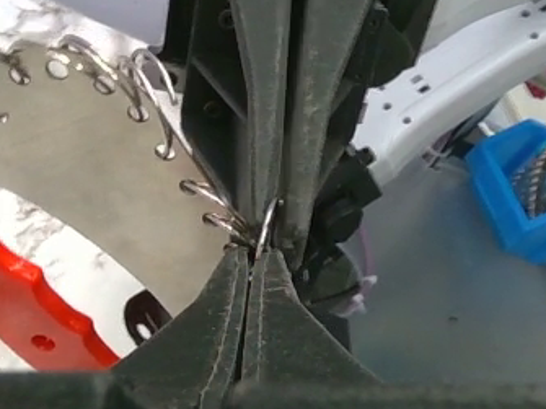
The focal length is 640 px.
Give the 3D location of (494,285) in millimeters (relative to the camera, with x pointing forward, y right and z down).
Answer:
(737, 256, 94)

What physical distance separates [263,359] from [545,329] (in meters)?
0.729

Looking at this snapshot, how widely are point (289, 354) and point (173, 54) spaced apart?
0.139 meters

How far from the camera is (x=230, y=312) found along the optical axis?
0.104 meters

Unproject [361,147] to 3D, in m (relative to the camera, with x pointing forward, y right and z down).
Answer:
(0.472, 0.065, -0.042)

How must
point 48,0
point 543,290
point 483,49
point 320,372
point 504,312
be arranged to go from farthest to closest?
point 543,290 > point 504,312 > point 48,0 > point 483,49 > point 320,372

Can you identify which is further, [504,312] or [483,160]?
[483,160]

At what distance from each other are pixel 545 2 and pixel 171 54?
35.7 centimetres

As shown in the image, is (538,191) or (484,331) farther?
(538,191)

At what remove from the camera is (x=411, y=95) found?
0.469 metres

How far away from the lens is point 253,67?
0.161m

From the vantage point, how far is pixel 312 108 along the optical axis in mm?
166

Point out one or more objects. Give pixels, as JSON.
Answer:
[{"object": "keyring", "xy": [82, 160]}]

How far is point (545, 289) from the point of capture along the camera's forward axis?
791 millimetres

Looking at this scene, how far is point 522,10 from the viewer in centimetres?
46.1

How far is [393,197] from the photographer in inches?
29.37

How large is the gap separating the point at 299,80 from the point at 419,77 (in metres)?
0.329

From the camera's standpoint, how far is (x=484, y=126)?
0.991 meters
